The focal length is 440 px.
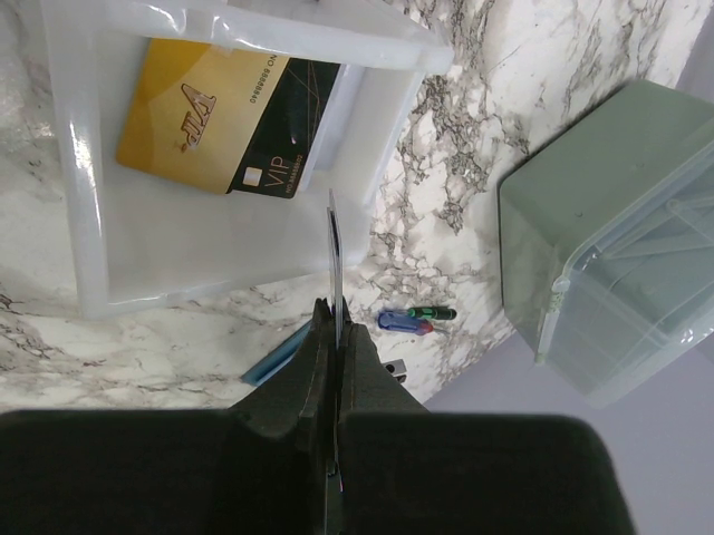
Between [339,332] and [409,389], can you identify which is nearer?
[339,332]

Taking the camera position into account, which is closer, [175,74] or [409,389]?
[175,74]

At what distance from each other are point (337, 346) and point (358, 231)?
15.3cm

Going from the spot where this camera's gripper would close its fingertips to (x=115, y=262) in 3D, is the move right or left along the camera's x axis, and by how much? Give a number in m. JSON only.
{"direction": "left", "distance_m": 0.095}

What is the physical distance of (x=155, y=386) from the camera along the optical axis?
0.367 meters

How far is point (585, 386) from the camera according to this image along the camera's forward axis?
0.617 metres

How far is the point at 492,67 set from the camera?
316 mm

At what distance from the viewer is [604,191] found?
384mm

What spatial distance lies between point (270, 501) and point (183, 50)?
19.0 centimetres

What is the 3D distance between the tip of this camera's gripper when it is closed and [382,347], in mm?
443

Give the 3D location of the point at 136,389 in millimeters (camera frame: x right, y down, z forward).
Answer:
(-184, 96, 356)

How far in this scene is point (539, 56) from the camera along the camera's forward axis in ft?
1.103

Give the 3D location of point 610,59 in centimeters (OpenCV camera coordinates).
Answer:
(23.0, -19.6, 39.7)

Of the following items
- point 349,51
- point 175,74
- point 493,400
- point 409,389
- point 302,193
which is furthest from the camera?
point 493,400

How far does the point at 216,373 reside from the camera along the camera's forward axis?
40.6 cm

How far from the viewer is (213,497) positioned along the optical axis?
35 millimetres

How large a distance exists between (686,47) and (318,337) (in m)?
0.557

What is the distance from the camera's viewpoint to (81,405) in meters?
0.331

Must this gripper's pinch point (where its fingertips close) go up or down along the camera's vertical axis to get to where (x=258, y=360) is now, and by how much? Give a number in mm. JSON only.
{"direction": "down", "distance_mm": 68}

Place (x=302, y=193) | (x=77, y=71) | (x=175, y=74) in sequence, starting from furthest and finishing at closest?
1. (x=302, y=193)
2. (x=175, y=74)
3. (x=77, y=71)

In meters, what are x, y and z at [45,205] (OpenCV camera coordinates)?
(-0.154, -0.033, 0.211)

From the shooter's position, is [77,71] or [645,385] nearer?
[77,71]

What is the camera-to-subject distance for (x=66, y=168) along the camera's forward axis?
0.127 m

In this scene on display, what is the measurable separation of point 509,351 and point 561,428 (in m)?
0.983

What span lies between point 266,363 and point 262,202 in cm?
22.7

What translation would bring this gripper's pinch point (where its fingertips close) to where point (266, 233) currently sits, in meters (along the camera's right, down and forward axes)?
(-0.044, -0.040, 0.084)

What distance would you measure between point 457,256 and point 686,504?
2.222 feet
